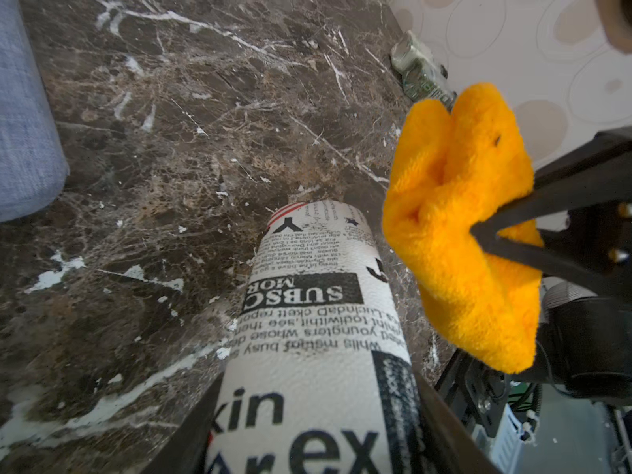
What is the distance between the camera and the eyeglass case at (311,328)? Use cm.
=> 8.2 cm
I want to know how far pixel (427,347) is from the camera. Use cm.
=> 28.5 cm
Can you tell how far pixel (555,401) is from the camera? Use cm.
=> 41.4 cm
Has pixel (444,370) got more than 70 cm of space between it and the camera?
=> No
